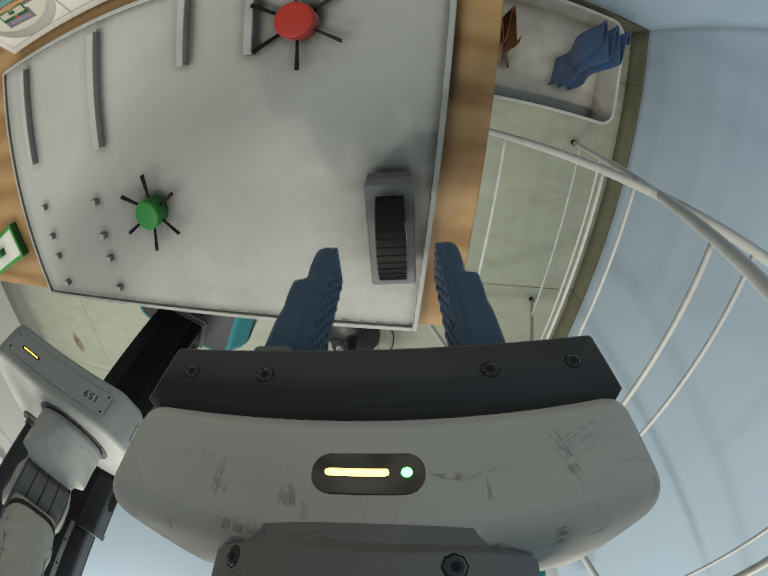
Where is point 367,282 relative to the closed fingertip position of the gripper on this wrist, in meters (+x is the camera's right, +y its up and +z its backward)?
(-0.014, -0.008, -0.089)

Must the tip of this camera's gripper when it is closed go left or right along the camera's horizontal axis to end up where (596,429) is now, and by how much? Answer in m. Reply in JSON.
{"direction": "right", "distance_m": 0.039}

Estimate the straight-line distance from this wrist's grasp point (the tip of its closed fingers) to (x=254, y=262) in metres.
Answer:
0.129

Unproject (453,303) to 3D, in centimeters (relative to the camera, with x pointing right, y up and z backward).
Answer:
(2.4, -0.5, -11.4)

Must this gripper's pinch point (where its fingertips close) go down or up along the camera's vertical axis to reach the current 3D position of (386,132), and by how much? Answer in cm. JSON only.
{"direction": "up", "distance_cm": 8.3}

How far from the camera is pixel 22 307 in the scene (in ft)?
4.238

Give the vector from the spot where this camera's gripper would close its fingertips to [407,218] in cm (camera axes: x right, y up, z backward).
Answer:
(1.2, 2.8, -3.0)

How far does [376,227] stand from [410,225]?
28 mm

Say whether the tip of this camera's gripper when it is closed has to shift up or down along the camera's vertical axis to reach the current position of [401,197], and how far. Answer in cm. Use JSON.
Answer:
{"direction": "up", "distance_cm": 3.8}

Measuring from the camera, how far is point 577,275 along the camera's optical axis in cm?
115.5

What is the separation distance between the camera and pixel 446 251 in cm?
14.6

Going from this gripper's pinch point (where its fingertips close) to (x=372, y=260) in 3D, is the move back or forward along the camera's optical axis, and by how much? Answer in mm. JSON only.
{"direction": "forward", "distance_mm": 45}

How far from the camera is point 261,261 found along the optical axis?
244 millimetres

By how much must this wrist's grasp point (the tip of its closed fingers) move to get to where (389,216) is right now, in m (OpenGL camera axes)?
(0.001, 0.026, -0.013)

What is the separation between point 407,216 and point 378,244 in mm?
29

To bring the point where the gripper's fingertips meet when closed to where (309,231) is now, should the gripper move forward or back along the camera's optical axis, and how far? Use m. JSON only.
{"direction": "forward", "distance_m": 0.067}

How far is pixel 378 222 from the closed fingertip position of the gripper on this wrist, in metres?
0.026

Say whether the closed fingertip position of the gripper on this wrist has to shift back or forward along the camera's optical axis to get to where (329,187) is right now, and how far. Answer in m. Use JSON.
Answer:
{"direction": "forward", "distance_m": 0.050}

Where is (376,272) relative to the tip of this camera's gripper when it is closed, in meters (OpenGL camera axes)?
(-0.006, -0.002, -0.049)

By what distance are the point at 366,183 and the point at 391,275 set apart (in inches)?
2.13
